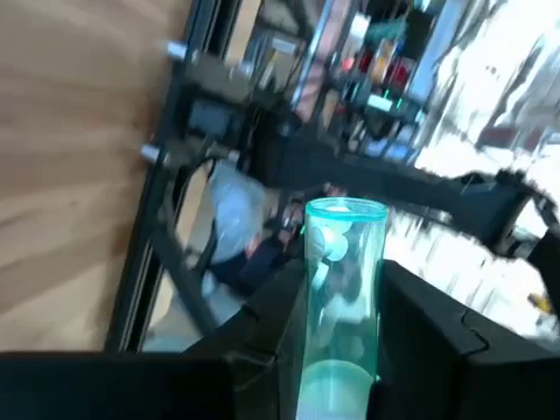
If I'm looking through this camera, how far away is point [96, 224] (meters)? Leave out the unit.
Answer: 0.372
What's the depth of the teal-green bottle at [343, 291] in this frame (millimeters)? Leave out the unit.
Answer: 97
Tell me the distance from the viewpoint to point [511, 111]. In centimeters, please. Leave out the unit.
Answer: 357.2
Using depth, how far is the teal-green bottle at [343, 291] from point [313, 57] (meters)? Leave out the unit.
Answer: 1.345
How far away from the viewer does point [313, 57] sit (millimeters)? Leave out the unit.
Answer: 1319
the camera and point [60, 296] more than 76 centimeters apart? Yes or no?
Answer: No
